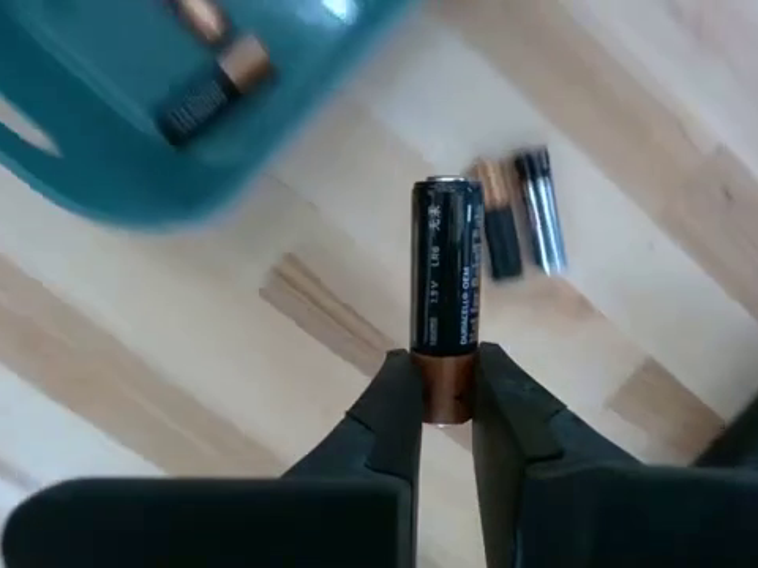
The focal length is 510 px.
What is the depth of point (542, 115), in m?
0.212
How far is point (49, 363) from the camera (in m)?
0.212
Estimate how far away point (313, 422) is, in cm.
22.8
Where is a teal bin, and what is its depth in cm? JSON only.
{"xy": [84, 60], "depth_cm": 18.6}
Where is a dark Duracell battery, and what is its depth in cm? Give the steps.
Position in the image: (446, 194)
Edge pixels: (443, 423), (448, 177)
Size in pixels = √((448 - 443)² + (423 - 177)²) = 246 px
Actual size ≈ 4.6 cm
Distance from the camera = focal length × actual size / size in pixels = 510 × 4.6 / 246 = 9.5 cm
